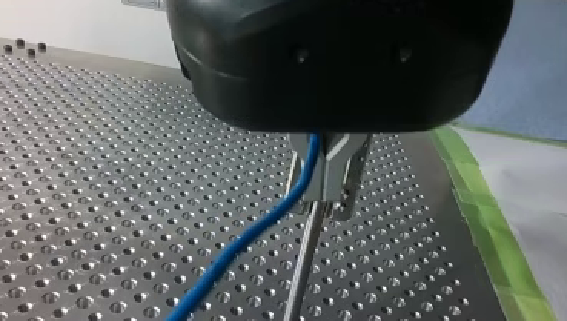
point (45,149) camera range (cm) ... 42.2
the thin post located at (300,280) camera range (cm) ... 23.6
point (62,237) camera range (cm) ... 32.6
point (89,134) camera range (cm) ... 45.9
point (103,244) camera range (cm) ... 32.7
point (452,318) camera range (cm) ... 31.8
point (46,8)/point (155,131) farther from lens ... point (46,8)
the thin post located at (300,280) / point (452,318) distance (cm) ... 14.3
